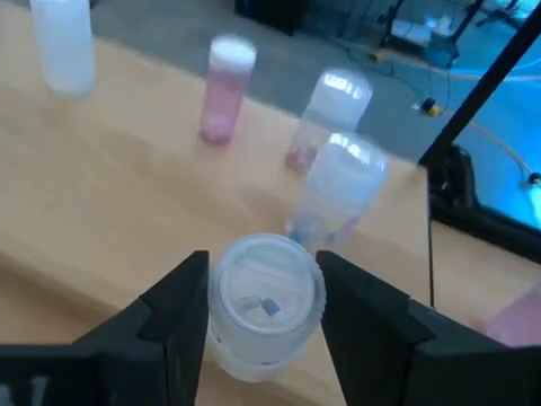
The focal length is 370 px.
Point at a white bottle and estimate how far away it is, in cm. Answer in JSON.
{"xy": [63, 44], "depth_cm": 22.8}
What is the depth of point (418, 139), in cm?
201.0
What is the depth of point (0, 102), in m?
0.234
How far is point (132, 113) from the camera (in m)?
0.253
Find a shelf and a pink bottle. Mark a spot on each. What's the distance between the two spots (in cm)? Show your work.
Shelf: at (44, 192), depth ≈ 19.4 cm
Pink bottle: at (224, 88), depth ≈ 22.8 cm
Difference across the image ≈ 11.6 cm
Depth difference = 22.8 - 19.4 = 3.4 cm
Straight-line distance = √(difference across the image² + depth difference²) = √(11.6² + 3.4²) = 12.1 cm
